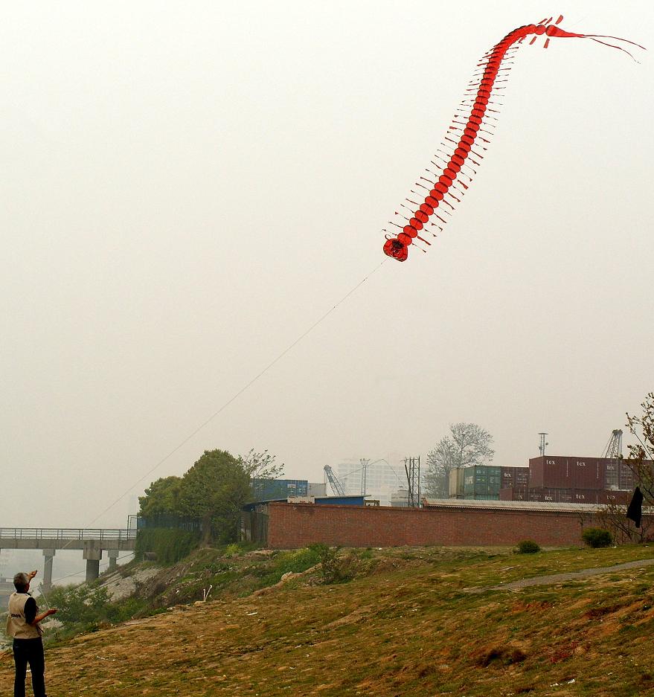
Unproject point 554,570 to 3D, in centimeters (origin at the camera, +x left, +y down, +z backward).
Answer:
(-665, 649, -2573)

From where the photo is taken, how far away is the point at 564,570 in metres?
25.6

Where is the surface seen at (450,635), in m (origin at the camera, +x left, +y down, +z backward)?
(-2.66, 6.18, -18.95)

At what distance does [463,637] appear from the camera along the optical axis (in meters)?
18.4

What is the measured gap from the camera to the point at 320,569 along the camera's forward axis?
40.1 metres

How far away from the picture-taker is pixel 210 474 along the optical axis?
76500 millimetres

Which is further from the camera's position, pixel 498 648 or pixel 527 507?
pixel 527 507

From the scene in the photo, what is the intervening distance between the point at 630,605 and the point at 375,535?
4007cm

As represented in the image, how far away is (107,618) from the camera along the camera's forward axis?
177 feet

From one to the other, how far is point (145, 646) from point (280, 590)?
42.1 ft

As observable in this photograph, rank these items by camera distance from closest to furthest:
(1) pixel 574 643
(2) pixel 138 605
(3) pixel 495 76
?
(1) pixel 574 643
(3) pixel 495 76
(2) pixel 138 605

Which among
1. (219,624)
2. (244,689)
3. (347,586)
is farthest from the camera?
(347,586)

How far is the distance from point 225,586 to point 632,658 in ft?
116

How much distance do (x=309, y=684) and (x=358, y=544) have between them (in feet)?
127

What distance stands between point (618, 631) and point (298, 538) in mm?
41391

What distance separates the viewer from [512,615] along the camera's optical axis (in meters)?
19.2

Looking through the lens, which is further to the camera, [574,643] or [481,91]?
[481,91]

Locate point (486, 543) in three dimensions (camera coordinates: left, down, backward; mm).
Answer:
(-10191, 12419, -56156)

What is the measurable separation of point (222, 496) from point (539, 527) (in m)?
28.5

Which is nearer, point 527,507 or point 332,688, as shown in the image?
point 332,688

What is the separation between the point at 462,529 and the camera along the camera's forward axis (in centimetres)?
5612

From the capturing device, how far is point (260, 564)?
49500mm

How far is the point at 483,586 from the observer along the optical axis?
24.8m
